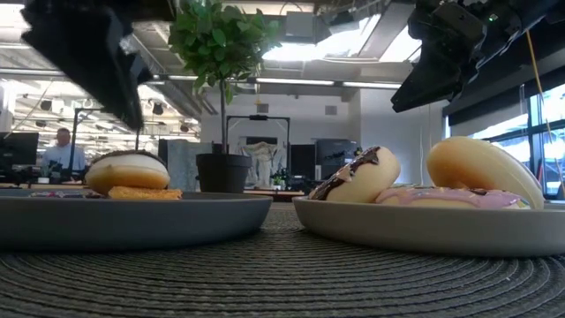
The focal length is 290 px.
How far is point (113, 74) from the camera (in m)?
0.21
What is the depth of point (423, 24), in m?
0.37
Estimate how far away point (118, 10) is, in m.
0.25
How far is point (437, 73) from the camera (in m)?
0.34
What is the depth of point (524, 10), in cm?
31.8
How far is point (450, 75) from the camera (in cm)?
32.6
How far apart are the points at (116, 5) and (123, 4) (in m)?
0.006
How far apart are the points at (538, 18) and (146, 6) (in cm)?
41.5
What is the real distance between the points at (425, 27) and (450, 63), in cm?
8.8
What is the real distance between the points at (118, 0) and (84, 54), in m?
0.06
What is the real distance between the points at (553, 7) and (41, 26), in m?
0.49
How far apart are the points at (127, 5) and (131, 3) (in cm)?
0.4
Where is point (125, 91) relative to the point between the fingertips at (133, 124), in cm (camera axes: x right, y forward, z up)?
0.1, -1.4, 2.3
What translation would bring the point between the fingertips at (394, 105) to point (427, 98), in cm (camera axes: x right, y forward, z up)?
4.5, 0.1, 1.0
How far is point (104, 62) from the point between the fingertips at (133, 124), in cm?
4.8
